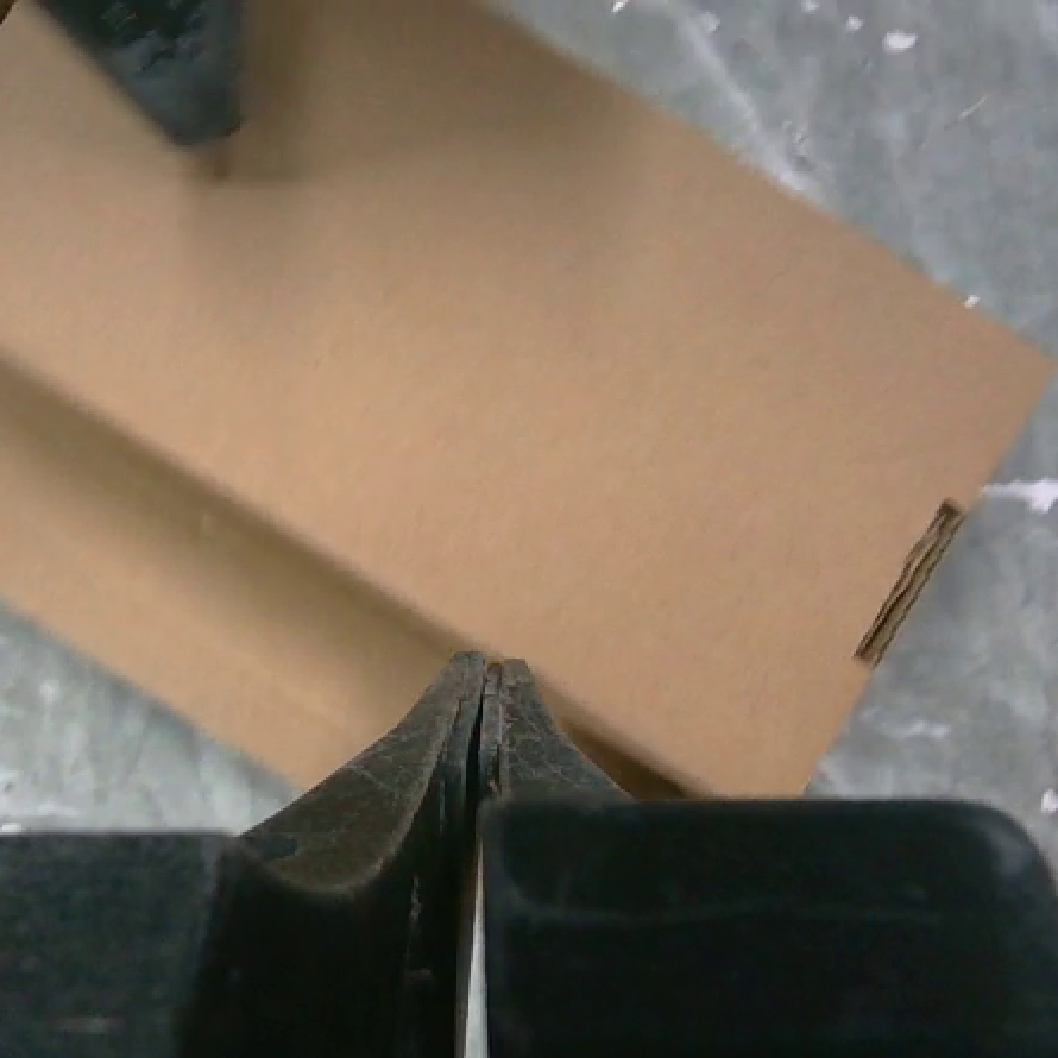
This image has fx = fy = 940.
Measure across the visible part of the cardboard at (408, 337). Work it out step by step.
Actual size ≈ 13.9 cm
Edges: (184, 709), (574, 65)
Size in the image = sqrt((574 - 184)^2 + (709 - 65)^2) = 753 px
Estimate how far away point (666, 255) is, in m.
0.154
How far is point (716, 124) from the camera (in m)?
0.207
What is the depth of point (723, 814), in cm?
3.4
